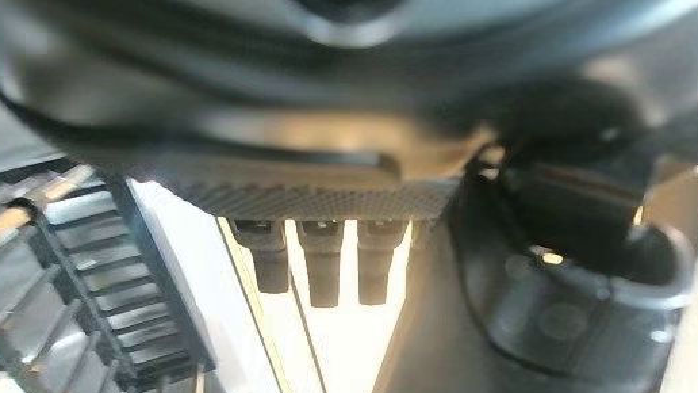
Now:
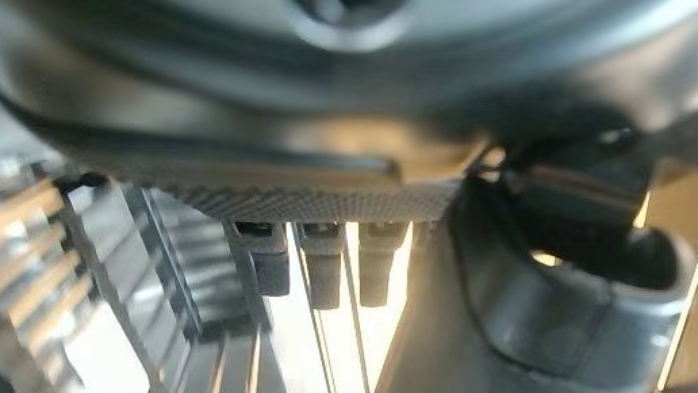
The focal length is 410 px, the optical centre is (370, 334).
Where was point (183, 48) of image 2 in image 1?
on the gripper
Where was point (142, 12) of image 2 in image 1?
on the gripper
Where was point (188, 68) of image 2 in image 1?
on the gripper
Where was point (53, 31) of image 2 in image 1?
on the gripper
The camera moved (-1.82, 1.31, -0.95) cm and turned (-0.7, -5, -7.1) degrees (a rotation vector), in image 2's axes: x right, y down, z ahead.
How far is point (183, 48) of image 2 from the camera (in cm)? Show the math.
In image 1: it moves with the camera, so can't triangulate
Estimated depth ≈ 4.3 cm
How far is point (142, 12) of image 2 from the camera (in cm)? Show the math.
In image 1: it moves with the camera, so can't triangulate
Estimated depth ≈ 4.0 cm
